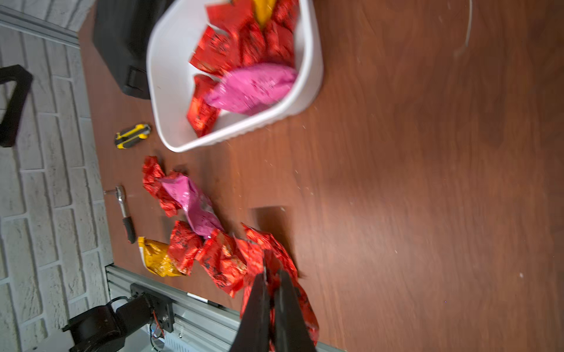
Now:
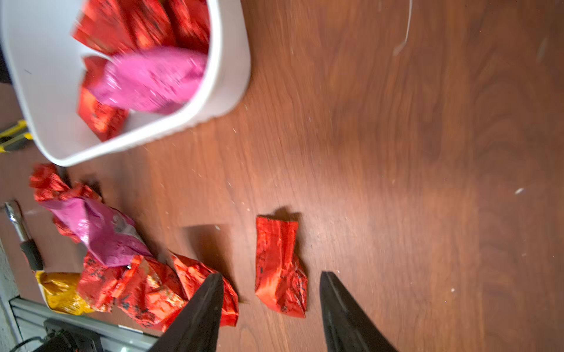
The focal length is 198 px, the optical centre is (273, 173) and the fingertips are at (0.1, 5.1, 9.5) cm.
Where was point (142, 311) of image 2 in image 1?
[218, 273]
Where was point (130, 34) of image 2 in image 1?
[240, 56]
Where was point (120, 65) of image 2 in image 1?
[230, 77]
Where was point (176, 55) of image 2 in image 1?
[272, 68]
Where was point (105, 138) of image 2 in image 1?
[201, 134]
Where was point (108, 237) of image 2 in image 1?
[196, 211]
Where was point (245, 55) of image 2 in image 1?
[320, 66]
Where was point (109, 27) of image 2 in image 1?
[216, 53]
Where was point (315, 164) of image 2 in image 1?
[377, 153]
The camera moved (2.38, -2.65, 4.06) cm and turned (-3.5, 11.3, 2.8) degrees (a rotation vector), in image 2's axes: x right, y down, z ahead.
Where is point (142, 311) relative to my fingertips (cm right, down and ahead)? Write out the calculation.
Match in image 1: (218, 273)
Lens distortion: small
Without the rotation = (218, 273) rotated by (3.5, -11.3, -2.8) degrees = (180, 269)
Disparity in y = 269 - 311 = -42 px
Pixels from centre = 269 - 173 = 96 px
Depth = (focal length * move down - pixels from centre * move ahead) / disparity = (198 * (-2.65) - 96 * 4.06) / (-42) = (-524.7 - 389.76) / (-42) = -914.46 / (-42) = 21.8 cm
Right of the camera: about -14.4 cm
Down from the camera: about 14.3 cm
From the fingertips = (right, down, depth) - fingertips = (-14.4, 14.3, 21.8) - (0.1, 5.1, 9.5) = (-14.5, 9.2, 12.3) cm
Between the fingers? no
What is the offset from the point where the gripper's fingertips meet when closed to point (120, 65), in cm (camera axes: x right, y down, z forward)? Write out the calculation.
Match in image 1: (230, 77)
Lens distortion: small
Without the rotation = (230, 77) rotated by (3.5, -11.3, -2.8) degrees = (179, 58)
Disparity in x = 179 - 120 = 59 px
Pixels from centre = 179 - 273 = -94 px
Depth = (focal length * move right - pixels from centre * move ahead) / disparity = (198 * 2.38 - (-94) * 4.06) / 59 = (471.24 - (-381.64)) / 59 = 852.88 / 59 = 14.5 cm
Right of the camera: about -11.2 cm
Down from the camera: about -7.4 cm
From the fingertips = (right, down, depth) - fingertips = (-11.2, -7.4, 14.5) - (0.1, 5.1, 9.5) = (-11.3, -12.5, 5.0) cm
Between the fingers? no
